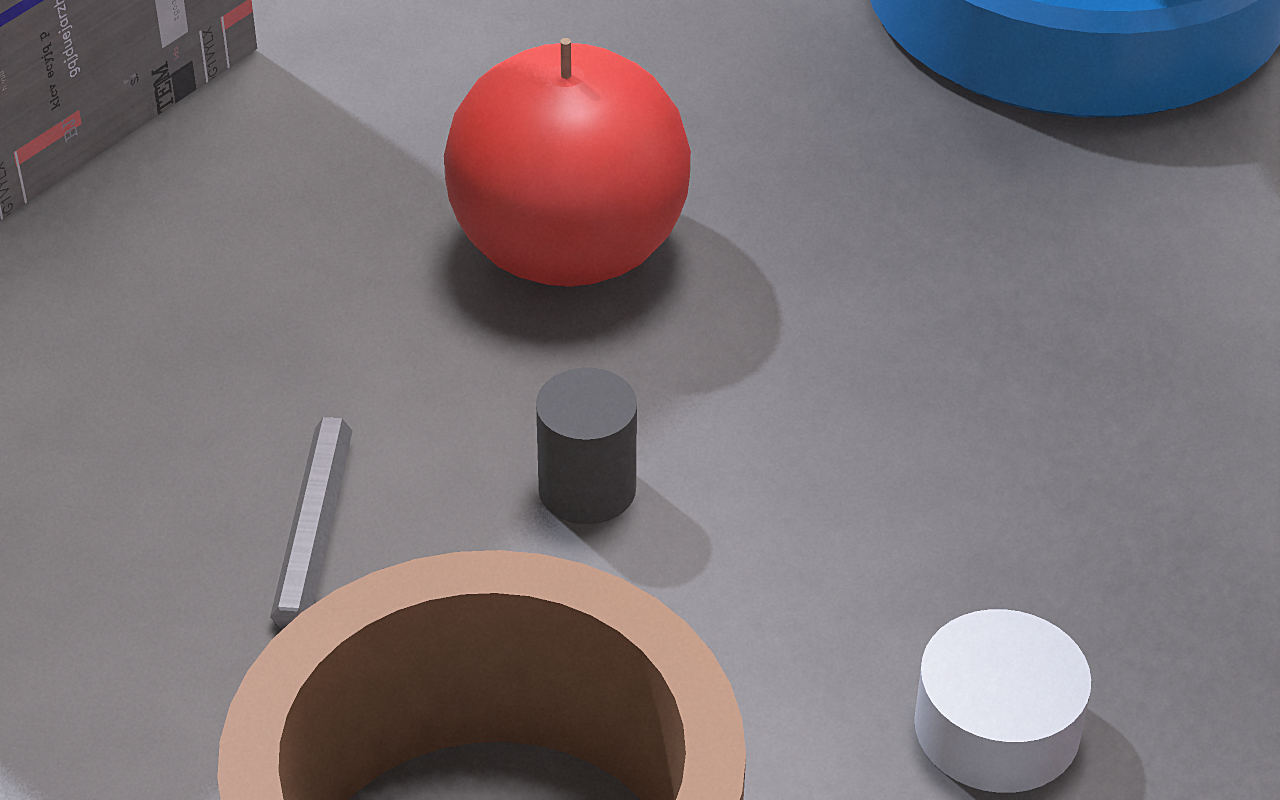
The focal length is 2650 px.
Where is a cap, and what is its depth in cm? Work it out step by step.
Pixel: (1002, 700)
Edges: (918, 689), (1085, 712)
Apparent size = √((1085 - 918)² + (712 - 689)²) = 169 px
True size ≈ 3.4 cm
Depth = focal length · true size / apparent size = 2650 · 3.4 / 169 = 53.3 cm
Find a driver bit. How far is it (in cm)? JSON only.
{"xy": [312, 521], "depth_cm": 58.9}
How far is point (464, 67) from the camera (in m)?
0.715
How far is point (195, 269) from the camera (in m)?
0.658
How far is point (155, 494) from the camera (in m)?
0.605
